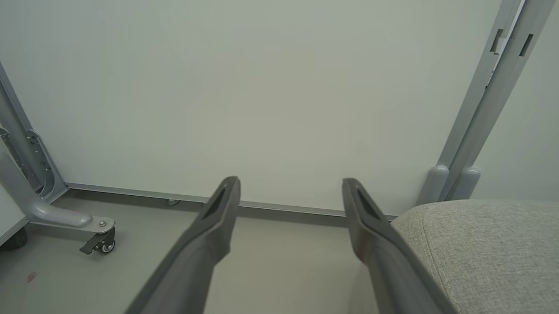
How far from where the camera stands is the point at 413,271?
6.5 cm

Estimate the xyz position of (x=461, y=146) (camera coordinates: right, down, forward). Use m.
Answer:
(0.374, -0.022, 0.518)

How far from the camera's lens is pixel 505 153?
509mm

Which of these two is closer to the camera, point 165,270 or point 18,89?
point 165,270

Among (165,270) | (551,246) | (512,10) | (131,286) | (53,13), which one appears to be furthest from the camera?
(131,286)

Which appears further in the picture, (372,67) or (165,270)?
(372,67)

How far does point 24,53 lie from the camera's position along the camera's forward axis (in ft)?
1.678

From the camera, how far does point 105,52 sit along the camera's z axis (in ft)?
1.622

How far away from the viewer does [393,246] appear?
0.074 meters

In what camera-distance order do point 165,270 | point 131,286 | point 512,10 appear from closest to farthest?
point 165,270 < point 512,10 < point 131,286

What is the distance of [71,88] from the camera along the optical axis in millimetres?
544

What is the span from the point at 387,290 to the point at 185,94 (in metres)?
0.532

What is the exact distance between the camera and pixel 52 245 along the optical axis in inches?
24.26

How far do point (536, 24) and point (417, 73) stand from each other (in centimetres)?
18.9

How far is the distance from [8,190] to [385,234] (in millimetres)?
776

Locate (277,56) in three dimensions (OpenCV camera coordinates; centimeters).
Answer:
(-0.2, -18.1, 46.4)

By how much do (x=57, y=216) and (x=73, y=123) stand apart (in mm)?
219

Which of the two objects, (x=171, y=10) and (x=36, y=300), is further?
(x=36, y=300)

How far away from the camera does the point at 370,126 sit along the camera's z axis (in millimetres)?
515

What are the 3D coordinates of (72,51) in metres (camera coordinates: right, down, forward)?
(-0.410, -0.210, 0.499)

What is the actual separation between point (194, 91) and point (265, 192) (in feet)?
0.933

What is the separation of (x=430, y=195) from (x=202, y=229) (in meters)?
0.613

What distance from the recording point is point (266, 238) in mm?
653
